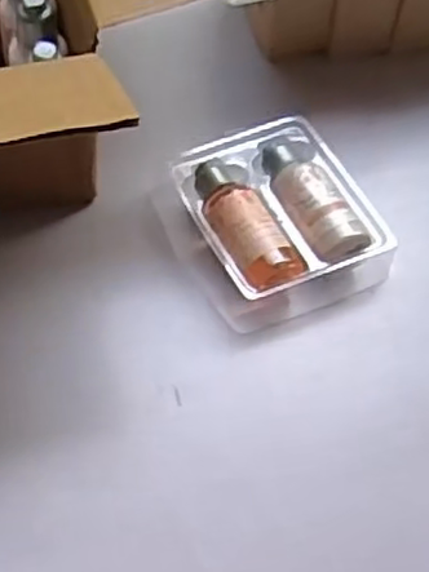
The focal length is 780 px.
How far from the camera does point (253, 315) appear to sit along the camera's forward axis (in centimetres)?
40.0

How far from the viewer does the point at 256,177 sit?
1.403 feet

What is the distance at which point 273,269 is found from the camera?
38.8 centimetres

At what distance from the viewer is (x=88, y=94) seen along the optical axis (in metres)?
0.305

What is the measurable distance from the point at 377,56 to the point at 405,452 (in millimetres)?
264

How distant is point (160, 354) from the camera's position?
1.245 feet

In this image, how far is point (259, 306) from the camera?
15.84 inches

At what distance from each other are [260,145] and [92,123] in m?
0.165

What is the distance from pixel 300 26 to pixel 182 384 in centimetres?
23.8

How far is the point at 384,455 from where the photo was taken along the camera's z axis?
1.168 feet

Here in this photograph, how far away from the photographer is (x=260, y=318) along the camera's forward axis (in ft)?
1.312

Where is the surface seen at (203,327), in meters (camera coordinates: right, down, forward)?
(-0.006, 0.021, 0.390)

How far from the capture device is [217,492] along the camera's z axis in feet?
1.113

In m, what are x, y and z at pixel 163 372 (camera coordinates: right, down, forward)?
(-0.025, 0.042, 0.374)

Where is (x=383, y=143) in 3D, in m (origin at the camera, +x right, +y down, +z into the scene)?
(0.095, -0.079, 0.494)

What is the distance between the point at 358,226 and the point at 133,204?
11.7 cm
